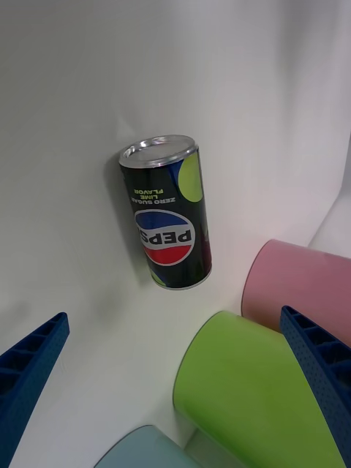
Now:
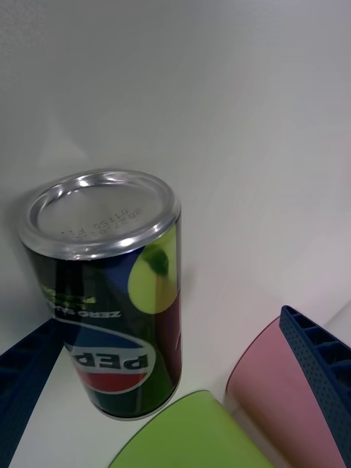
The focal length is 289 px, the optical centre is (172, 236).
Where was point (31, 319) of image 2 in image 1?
[124, 237]
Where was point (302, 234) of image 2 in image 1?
[262, 174]
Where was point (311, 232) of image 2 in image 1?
[268, 172]
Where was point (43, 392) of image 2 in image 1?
[133, 296]
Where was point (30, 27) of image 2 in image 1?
[113, 68]
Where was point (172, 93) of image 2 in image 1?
[172, 88]
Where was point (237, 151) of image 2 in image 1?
[209, 117]
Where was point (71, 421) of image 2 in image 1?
[150, 325]
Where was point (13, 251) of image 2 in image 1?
[114, 190]
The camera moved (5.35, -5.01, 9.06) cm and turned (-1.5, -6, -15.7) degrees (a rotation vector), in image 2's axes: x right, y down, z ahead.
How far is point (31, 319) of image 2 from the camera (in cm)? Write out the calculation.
Match in image 1: (124, 237)
Lens distortion: small
Corrected for the turn = (124, 237) rotated by (1.5, 6, 15.7) degrees = (157, 221)
Disparity in x = 157 − 31 = 126 px
Pixels from centre = 157 − 172 = -15 px
Depth = (focal length × move right − pixels from centre × move ahead) / disparity = (289 × 5.35 − (-15) × 9.06) / 126 = (1546.15 − (-135.9)) / 126 = 1682.05 / 126 = 13.3 cm
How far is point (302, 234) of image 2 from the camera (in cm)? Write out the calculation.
Match in image 1: (262, 174)
Lens distortion: small
Corrected for the turn = (262, 174) rotated by (1.5, 6, 15.7) degrees = (312, 196)
Disparity in y = 196 − 234 = -38 px
Pixels from centre = 196 − 236 = -40 px
Depth = (focal length × move down − pixels from centre × move ahead) / disparity = (289 × (-5.01) − (-40) × 9.06) / (-38) = (-1447.89 − (-362.4)) / (-38) = -1085.49 / (-38) = 28.6 cm
